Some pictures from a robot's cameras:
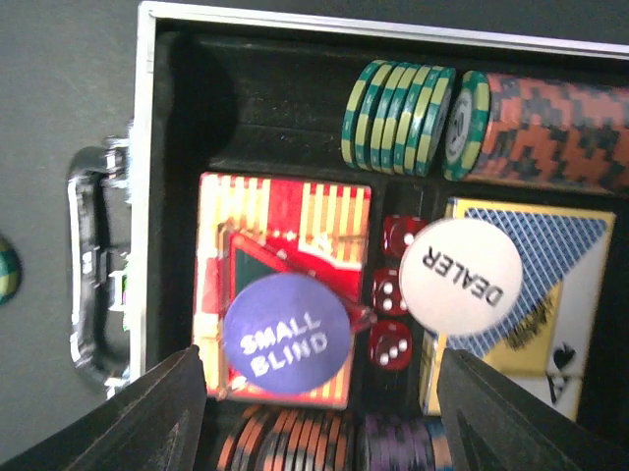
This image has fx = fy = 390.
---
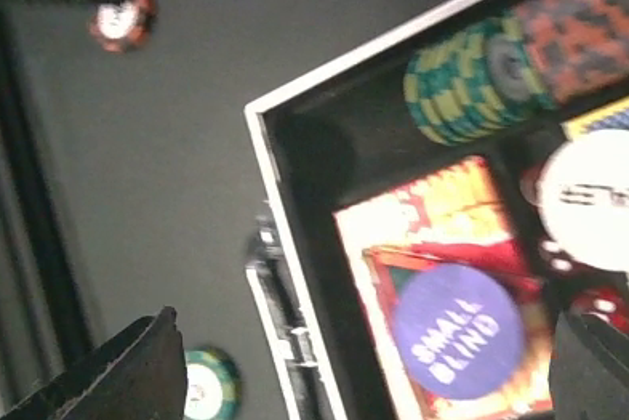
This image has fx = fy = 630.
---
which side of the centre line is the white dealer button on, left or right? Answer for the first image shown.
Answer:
Right.
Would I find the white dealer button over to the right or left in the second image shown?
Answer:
Right.
